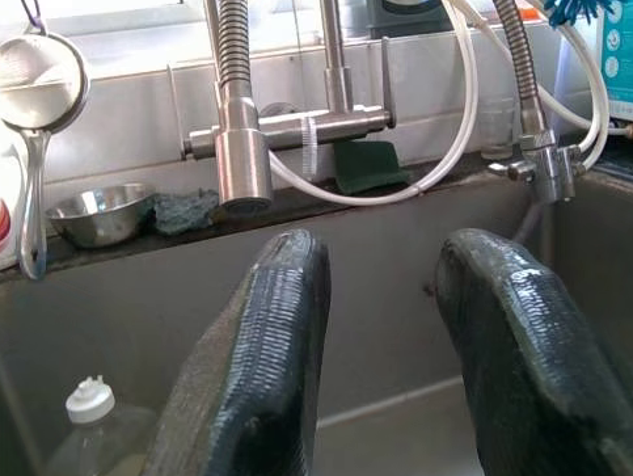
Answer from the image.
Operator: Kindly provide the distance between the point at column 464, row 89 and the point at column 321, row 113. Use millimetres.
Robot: 167 millimetres
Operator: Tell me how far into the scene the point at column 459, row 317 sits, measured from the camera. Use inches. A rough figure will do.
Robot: 4 inches
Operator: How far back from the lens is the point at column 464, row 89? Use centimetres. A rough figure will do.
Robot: 52 centimetres
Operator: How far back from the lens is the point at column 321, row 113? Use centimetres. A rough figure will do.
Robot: 45 centimetres
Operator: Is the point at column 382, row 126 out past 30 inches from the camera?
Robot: Nope
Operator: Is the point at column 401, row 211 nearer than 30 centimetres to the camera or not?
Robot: Nope
